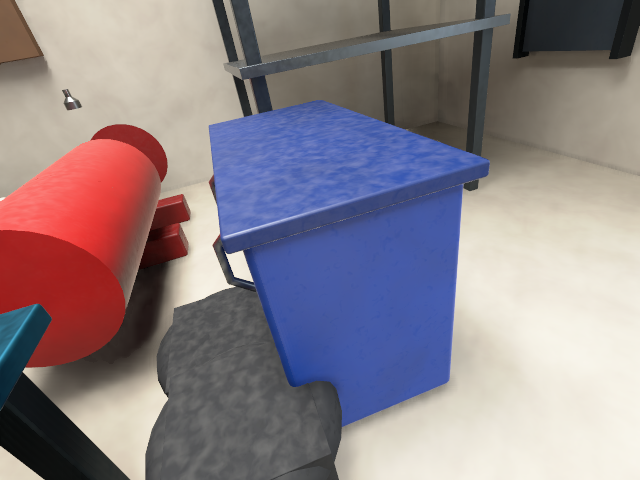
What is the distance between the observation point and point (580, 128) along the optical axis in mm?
2936

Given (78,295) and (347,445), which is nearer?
(347,445)

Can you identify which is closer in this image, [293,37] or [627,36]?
[627,36]

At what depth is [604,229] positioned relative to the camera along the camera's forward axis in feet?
6.98

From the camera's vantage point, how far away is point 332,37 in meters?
3.91

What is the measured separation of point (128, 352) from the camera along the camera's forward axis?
189.1 centimetres

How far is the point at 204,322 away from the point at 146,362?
43.9 cm

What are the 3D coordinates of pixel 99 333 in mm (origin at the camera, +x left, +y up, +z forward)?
(1016, -431, 1524)

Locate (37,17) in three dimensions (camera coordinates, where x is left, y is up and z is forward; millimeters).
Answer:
(2636, 2076, 3087)

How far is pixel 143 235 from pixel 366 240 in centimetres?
158.2

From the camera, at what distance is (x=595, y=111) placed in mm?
2778

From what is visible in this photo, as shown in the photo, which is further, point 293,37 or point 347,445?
point 293,37

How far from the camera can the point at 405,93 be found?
4.50m

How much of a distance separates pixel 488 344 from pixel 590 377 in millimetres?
379

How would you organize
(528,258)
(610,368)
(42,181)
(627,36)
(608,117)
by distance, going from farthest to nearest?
1. (608,117)
2. (627,36)
3. (528,258)
4. (42,181)
5. (610,368)

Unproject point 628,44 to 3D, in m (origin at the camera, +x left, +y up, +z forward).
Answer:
(-2.194, 1.390, 2.353)

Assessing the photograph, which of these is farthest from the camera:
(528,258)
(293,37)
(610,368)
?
(293,37)

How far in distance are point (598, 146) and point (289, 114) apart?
2747mm

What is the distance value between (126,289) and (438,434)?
57.40 inches

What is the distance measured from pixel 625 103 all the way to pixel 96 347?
388.3cm

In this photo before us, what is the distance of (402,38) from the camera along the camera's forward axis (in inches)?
79.69

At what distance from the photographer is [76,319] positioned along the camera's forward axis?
57.42 inches

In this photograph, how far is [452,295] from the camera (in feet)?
3.75
